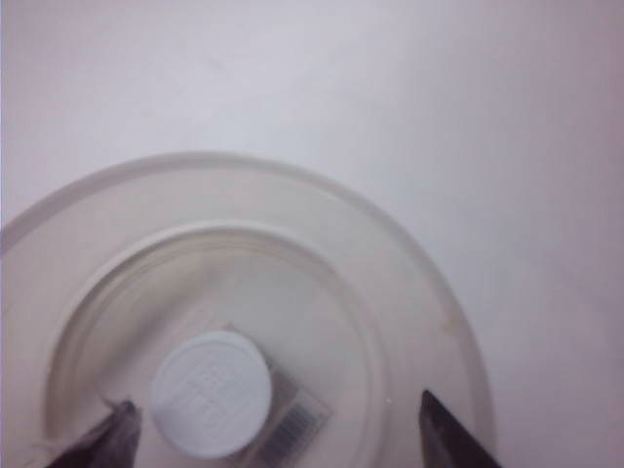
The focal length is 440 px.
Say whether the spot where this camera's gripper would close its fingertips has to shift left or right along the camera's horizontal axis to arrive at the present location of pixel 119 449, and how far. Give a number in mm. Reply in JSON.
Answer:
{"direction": "left", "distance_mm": 30}

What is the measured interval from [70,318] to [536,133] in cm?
23.7

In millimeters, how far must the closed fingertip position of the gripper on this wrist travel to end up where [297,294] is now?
102

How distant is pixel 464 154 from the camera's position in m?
0.223

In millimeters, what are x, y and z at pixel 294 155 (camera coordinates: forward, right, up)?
(209, -12, 38)

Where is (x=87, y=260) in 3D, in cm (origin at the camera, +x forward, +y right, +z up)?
(18.5, -9.7, -1.1)

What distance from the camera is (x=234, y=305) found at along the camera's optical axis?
19.1 cm

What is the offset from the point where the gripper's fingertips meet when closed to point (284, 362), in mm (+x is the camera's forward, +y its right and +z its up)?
(95, -6, -17)

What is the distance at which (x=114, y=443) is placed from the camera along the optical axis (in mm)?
84

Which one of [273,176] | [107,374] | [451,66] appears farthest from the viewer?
[451,66]

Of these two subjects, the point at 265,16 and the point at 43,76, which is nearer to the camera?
the point at 43,76

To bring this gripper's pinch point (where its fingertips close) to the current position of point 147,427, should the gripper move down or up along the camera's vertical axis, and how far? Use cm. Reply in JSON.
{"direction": "down", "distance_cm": 3.8}

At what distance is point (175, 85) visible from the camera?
0.206 m

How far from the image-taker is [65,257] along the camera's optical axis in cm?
18.4

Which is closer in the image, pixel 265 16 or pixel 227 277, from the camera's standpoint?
pixel 227 277

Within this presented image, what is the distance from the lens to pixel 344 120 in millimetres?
216

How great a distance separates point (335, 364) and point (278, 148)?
0.334ft

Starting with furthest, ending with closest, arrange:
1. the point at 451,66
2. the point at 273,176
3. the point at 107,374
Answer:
the point at 451,66
the point at 273,176
the point at 107,374

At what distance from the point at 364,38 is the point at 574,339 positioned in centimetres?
18.1

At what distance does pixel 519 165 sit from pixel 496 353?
95 millimetres

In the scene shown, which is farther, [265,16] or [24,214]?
[265,16]

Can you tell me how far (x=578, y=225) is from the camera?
226mm

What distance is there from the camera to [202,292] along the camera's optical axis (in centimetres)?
19.0

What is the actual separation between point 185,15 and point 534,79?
182 millimetres

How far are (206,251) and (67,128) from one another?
0.081m

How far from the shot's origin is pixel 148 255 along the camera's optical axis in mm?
189

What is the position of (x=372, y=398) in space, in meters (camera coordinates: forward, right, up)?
(0.194, 0.023, -0.071)
